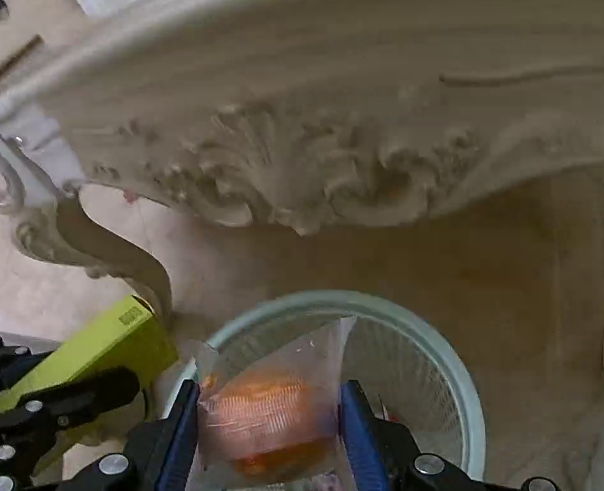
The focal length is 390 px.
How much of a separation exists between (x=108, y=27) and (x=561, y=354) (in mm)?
571

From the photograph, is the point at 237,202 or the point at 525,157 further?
the point at 237,202

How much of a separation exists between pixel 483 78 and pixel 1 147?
0.437m

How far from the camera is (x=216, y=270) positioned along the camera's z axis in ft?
2.246

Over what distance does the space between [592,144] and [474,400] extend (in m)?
0.184

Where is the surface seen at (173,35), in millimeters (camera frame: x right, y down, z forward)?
(-56, -99, 154)

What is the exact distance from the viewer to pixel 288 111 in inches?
8.38

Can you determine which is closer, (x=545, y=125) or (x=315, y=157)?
(x=545, y=125)

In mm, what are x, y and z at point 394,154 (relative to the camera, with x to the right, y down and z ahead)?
(55, -55, 226)

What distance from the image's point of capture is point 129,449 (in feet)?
0.248

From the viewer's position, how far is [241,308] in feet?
2.037

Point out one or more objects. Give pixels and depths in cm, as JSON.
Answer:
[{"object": "bagged orange", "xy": [266, 412], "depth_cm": 10.8}]

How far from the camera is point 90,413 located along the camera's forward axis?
119mm

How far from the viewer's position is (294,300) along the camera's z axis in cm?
32.3

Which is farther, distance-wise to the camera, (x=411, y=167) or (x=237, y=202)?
(x=237, y=202)

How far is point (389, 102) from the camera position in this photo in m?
0.199

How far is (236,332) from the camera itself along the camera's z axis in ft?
1.059

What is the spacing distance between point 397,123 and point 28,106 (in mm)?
262
